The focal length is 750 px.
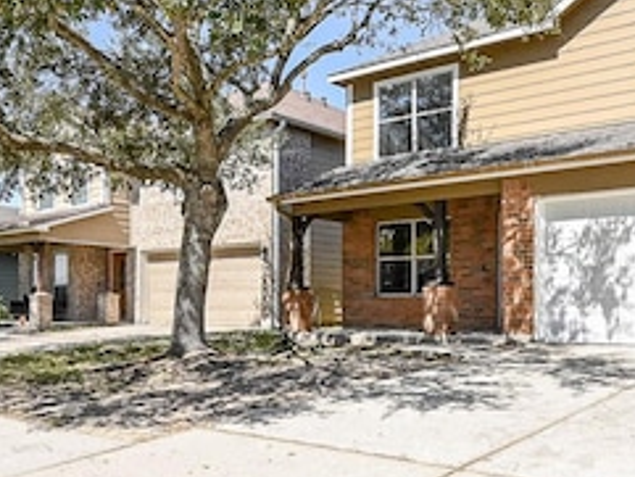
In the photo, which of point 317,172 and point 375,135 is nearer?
point 375,135

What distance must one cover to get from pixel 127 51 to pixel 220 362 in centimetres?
471

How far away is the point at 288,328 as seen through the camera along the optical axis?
49.9ft

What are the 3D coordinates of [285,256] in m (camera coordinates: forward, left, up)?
(17.44, 0.57, -0.41)

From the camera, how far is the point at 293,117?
718 inches

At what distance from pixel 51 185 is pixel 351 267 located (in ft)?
19.8

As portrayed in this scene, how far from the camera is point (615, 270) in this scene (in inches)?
417

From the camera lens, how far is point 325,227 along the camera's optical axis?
703 inches

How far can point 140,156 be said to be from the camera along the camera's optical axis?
13002 mm

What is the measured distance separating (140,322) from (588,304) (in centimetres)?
1437

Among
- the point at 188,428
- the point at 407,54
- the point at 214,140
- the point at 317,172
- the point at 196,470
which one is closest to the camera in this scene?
the point at 196,470

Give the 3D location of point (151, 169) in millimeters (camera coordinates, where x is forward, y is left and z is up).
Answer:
(10675, 2106, 927)

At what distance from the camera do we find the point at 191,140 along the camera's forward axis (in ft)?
41.8

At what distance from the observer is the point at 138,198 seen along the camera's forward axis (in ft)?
72.3

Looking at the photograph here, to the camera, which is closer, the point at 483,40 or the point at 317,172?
the point at 483,40

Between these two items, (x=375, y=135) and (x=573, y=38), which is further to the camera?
(x=375, y=135)

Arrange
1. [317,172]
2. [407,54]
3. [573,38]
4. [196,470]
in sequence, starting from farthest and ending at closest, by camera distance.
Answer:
[317,172]
[407,54]
[573,38]
[196,470]

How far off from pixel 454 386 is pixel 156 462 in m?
3.36

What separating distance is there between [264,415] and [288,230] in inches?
413

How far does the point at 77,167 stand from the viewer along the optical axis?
13251 millimetres

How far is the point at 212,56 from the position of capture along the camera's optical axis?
33.4 feet

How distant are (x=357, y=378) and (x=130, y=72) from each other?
566cm

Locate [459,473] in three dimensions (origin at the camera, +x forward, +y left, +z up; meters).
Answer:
(4.61, -0.91, -1.47)
